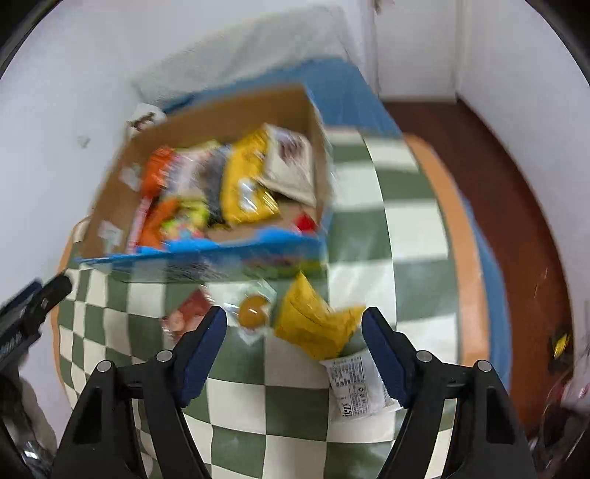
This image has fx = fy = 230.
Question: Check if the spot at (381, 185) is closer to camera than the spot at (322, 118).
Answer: yes

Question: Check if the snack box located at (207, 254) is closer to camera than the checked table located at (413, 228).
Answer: yes

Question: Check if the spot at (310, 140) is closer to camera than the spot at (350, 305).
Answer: no

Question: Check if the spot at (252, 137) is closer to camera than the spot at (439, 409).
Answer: no

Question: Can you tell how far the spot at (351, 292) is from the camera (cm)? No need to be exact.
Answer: 26 centimetres

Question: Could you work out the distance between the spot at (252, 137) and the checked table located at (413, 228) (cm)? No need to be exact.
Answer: 28 centimetres

